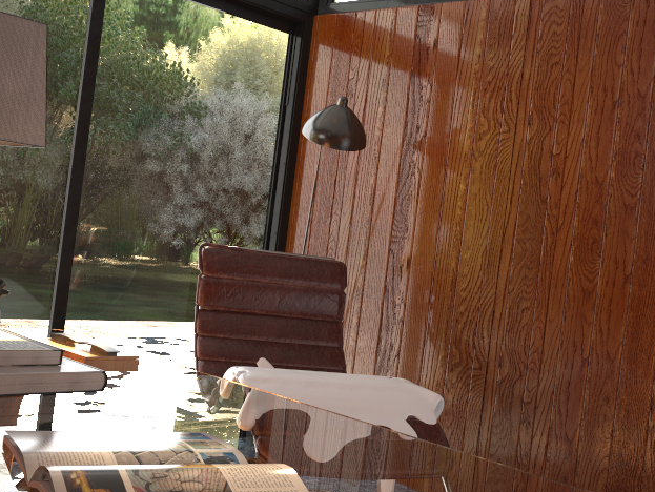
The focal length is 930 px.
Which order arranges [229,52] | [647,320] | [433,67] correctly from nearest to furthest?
[647,320] → [433,67] → [229,52]

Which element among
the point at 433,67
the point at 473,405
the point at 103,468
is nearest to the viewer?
the point at 103,468

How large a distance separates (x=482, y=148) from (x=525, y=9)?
21.6 inches

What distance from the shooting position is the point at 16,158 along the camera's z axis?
132 inches

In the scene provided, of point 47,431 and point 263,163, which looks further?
point 263,163

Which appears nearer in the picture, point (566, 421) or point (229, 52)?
point (566, 421)

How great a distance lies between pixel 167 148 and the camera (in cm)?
386

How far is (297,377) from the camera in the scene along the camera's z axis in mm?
2758

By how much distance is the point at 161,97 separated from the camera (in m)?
3.81

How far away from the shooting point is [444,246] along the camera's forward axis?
12.1 feet

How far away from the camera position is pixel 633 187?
3.15 meters

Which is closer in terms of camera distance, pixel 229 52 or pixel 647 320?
pixel 647 320

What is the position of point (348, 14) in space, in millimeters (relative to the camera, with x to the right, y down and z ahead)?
(94, -1037, 4141)

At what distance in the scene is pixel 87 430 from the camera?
145 centimetres

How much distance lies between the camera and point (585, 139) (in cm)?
329

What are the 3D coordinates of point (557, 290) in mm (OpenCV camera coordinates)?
(824, 159, 3326)

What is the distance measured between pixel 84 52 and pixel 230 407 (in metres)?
2.14

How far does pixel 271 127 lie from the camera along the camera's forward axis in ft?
14.0

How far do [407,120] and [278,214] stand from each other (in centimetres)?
79

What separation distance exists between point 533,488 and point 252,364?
204cm

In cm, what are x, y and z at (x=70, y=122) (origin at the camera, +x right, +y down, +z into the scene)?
(-96, -46, 348)

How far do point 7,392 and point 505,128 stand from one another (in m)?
2.36

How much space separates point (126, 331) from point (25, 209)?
0.69 m
